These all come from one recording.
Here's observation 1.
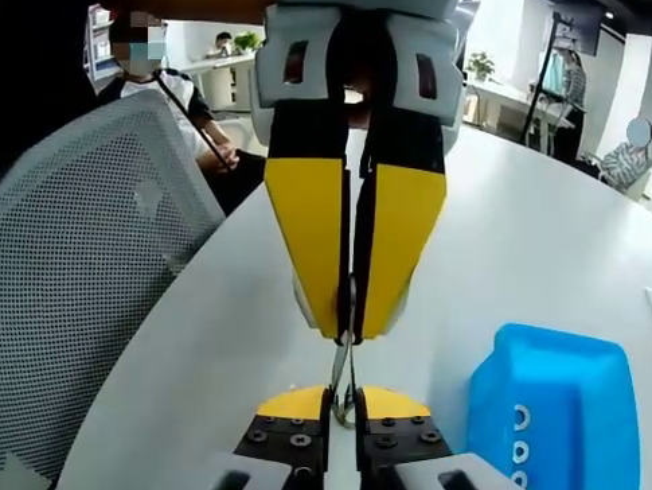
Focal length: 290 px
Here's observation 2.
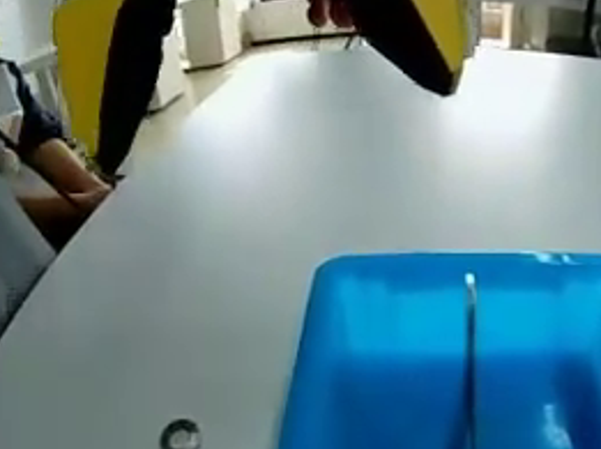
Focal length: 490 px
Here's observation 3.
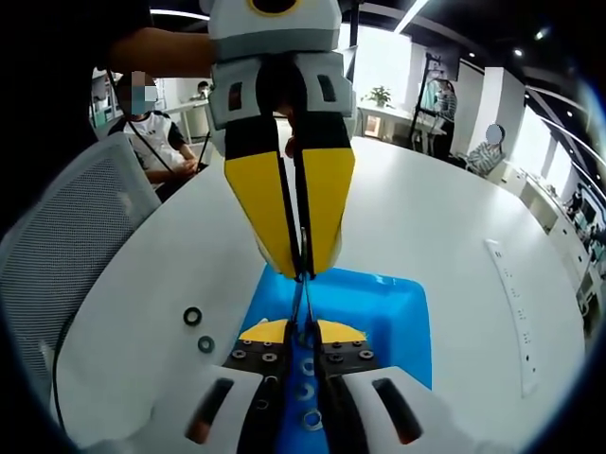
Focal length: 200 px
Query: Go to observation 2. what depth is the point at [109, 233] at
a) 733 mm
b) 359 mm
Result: b
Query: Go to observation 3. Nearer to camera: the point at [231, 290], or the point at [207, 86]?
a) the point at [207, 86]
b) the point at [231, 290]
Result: b
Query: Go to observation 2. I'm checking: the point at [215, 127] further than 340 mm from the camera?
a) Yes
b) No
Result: a
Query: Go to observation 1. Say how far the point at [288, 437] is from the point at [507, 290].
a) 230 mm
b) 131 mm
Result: a
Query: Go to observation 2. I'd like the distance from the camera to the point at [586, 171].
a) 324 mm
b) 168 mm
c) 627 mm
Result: a
